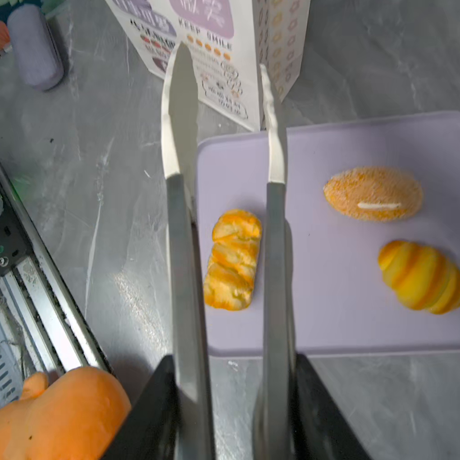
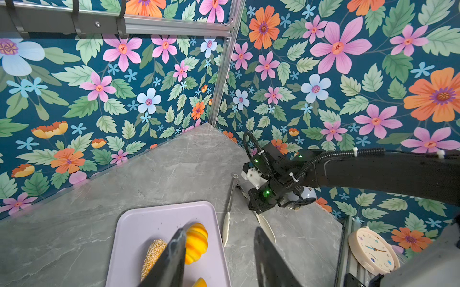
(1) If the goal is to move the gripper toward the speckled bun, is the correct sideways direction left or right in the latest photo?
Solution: left
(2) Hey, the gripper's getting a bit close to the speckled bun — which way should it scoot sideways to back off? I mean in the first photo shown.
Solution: left
